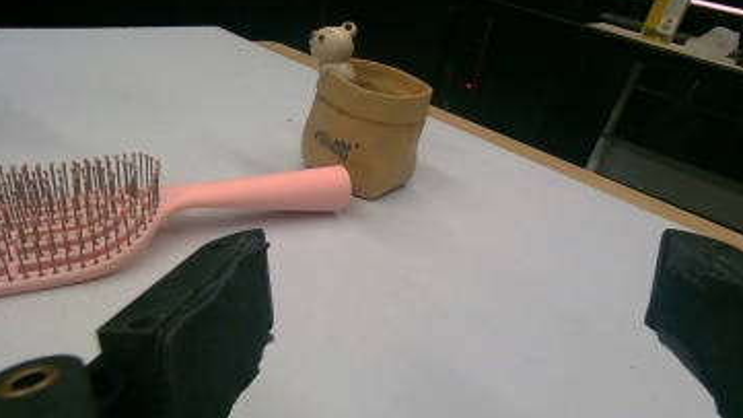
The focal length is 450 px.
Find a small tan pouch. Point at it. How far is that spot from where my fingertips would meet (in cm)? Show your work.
Where the fingertips would meet: pixel (458, 246), depth: about 11.2 cm
Small tan pouch: pixel (367, 114), depth: about 28.4 cm
Forward = object depth - fingertip depth = 28.4 - 11.2 = 17.2 cm
Right of the fingertips: about -4.4 cm
Down from the fingertips: about -7.4 cm
Total distance = sqrt(forward^2 + right^2 + down^2) = sqrt(17.2^2 + (-4.4)^2 + (-7.4)^2) = 19.2 cm
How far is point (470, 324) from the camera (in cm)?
23.1
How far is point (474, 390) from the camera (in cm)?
19.6
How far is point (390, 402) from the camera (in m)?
0.182
